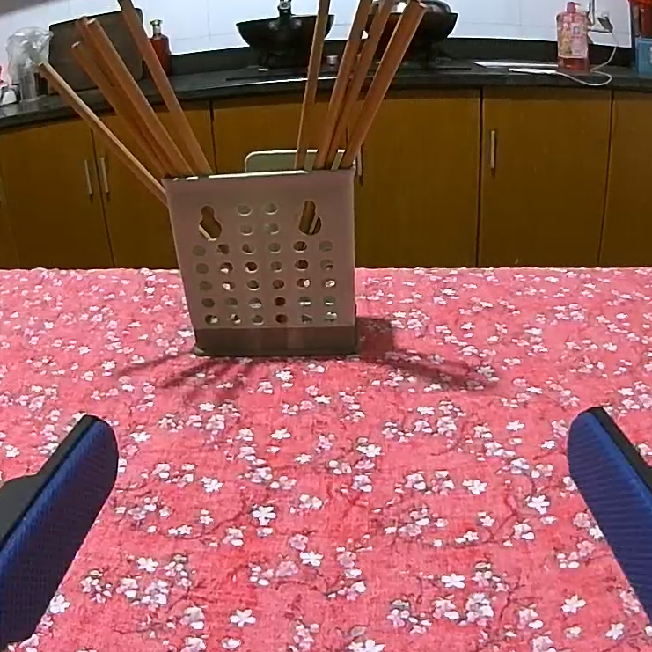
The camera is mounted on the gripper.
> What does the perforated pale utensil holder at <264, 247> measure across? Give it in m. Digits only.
0.127
